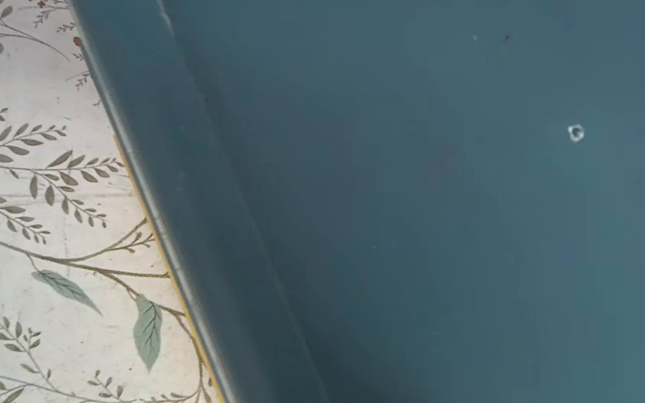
camera-to-spot at pixel 458,363 distance - 3.8 in
camera-to-spot at pixel 459,31 distance - 4.7 in
camera-to-spot at pixel 368,288 distance - 3.8 in
